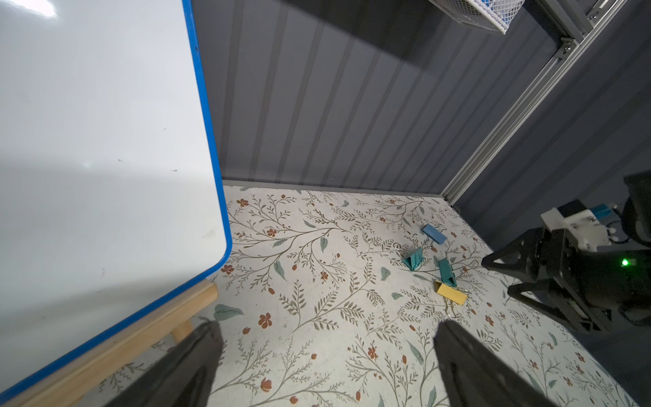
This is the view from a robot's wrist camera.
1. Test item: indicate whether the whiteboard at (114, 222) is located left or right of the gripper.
left
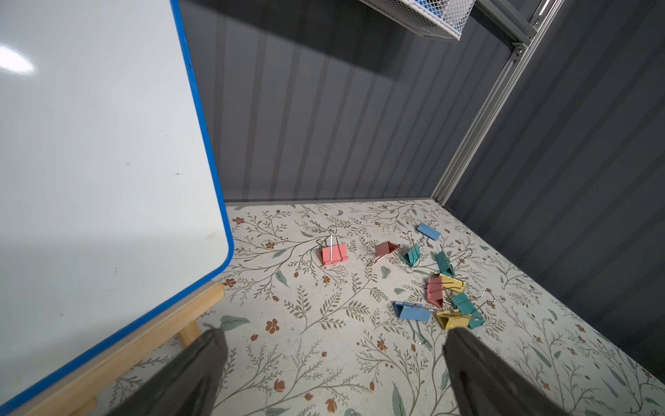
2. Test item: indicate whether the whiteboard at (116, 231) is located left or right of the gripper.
left
